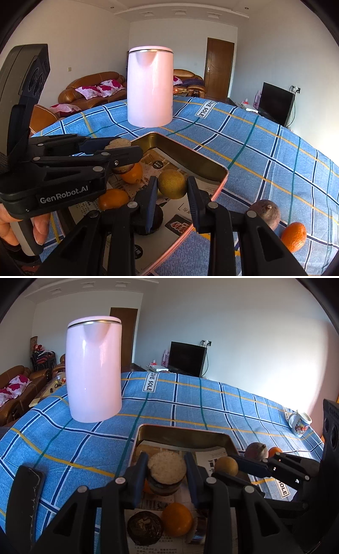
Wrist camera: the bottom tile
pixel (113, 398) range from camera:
26.8 cm
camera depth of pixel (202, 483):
7.5 cm
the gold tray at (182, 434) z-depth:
20.5 cm
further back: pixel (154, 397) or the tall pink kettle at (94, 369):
Pixel (154, 397)
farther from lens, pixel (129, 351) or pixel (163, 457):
Pixel (129, 351)
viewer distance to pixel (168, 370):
205.5 cm
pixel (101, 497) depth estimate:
6.2 cm
